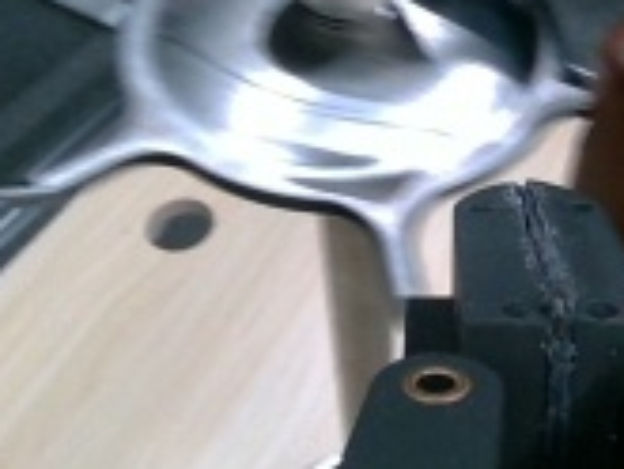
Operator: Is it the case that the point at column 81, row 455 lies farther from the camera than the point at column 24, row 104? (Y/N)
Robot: N
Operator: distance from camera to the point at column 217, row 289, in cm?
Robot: Its depth is about 60.4 centimetres.
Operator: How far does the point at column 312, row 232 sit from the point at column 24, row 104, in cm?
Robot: Around 125.1 centimetres, point to point.
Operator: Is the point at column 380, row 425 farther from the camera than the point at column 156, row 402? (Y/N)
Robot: N
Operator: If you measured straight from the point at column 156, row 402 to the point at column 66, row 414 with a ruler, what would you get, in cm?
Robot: Straight line: 5.6 centimetres.
